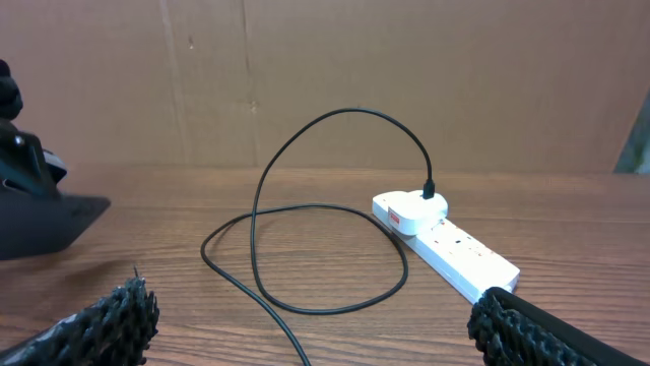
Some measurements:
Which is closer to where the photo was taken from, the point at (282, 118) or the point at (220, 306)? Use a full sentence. In the comparison between the point at (282, 118) and the point at (220, 306), the closer to the camera is the point at (220, 306).
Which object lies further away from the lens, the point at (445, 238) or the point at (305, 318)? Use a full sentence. Comparing how far the point at (445, 238) and the point at (305, 318) are from the camera, the farther is the point at (445, 238).
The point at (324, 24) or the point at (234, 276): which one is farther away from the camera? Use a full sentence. Comparing the point at (234, 276) and the point at (324, 24), the more distant object is the point at (324, 24).
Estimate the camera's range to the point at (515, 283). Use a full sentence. The point at (515, 283) has a depth from the camera of 13.0 inches.
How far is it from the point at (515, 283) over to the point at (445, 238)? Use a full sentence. The distance from the point at (515, 283) to the point at (445, 238) is 3.2 inches.
